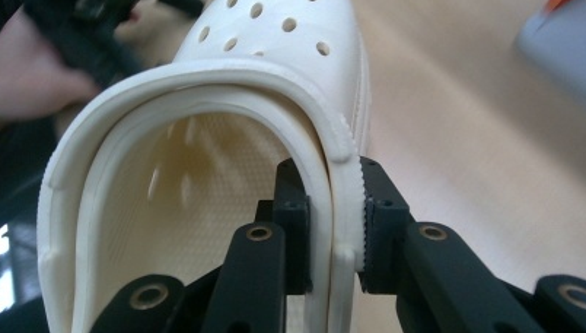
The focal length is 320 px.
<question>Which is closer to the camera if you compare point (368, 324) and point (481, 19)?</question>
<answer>point (368, 324)</answer>
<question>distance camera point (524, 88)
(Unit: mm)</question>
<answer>213</answer>
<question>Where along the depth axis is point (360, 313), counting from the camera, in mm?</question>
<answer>186</answer>
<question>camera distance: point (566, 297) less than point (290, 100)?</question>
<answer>Yep.</answer>
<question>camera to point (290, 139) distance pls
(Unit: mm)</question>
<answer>82</answer>
